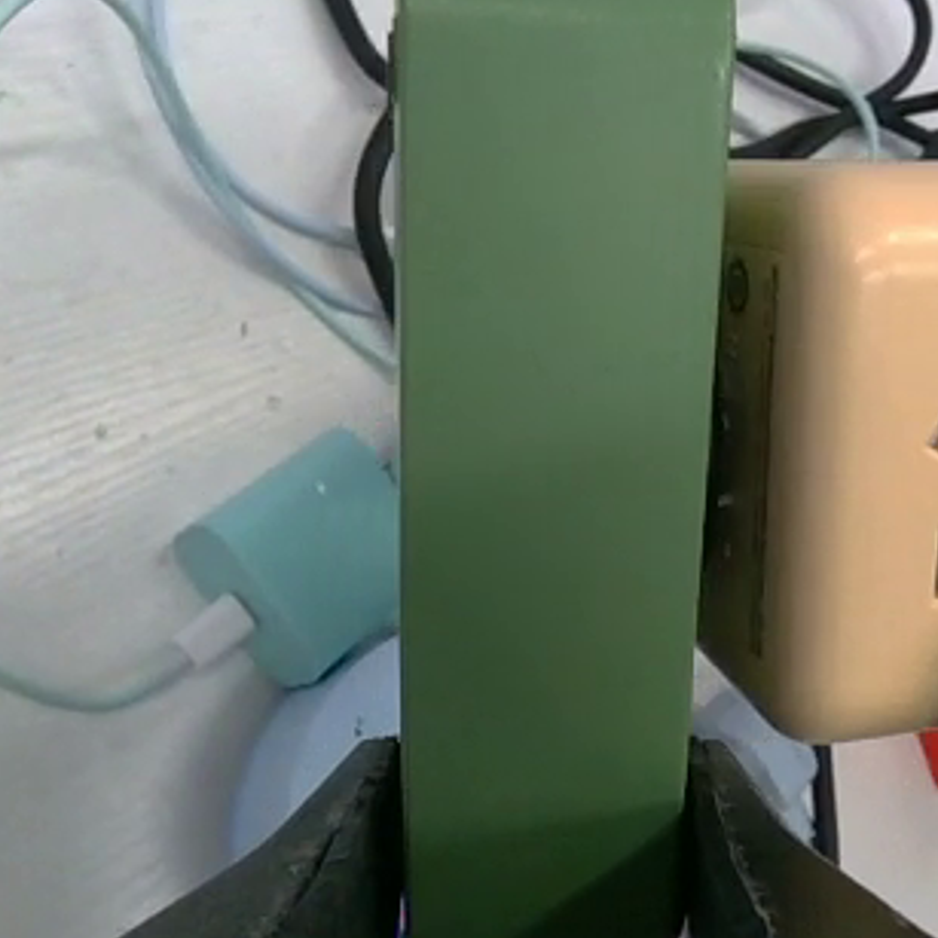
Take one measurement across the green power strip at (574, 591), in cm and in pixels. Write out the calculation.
True size: about 2.8 cm
Opposite edges: (404, 591), (698, 591)
Size in pixels = 698 - 404 = 294 px
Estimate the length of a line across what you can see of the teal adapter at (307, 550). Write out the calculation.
True size: about 4.2 cm
Opposite edges: (259, 481), (369, 639)
Size in pixels = sqrt((369 - 259)^2 + (639 - 481)^2) = 193 px
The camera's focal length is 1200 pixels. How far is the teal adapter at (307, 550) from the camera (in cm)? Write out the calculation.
Distance from the camera = focal length * true size / size in pixels = 1200 * 4.2 / 193 = 26.1 cm
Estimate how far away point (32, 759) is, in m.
0.239
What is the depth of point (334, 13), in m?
0.311
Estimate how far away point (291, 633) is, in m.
0.253
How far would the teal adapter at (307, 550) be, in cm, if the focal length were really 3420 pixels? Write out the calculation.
Distance from the camera = focal length * true size / size in pixels = 3420 * 4.2 / 193 = 74.4 cm
